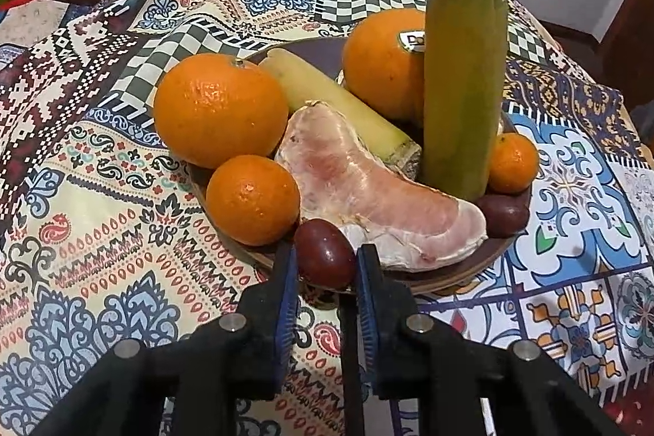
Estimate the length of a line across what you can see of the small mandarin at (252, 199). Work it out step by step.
Real size ≈ 3.5 cm
Endpoints: (216, 226), (290, 173)
Size in the image = √((290 − 216)² + (226 − 173)²) = 91 px
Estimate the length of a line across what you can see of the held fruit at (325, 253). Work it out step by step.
Real size ≈ 2.6 cm
Endpoints: (320, 218), (331, 289)
Size in the image = √((331 − 320)² + (289 − 218)²) = 72 px
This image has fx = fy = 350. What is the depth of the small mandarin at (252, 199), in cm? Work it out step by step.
Distance from the camera = focal length × real size / size in the image = 350 × 3.5 / 91 = 13.5 cm
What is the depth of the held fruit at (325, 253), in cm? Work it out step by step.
Distance from the camera = focal length × real size / size in the image = 350 × 2.6 / 72 = 12.6 cm
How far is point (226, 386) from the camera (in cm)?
5.9
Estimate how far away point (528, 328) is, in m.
0.135
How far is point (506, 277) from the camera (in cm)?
15.2
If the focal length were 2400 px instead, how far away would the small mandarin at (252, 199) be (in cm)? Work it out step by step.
Distance from the camera = focal length × real size / size in the image = 2400 × 3.5 / 91 = 92.3 cm
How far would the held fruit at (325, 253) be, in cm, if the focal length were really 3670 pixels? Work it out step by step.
Distance from the camera = focal length × real size / size in the image = 3670 × 2.6 / 72 = 132.5 cm
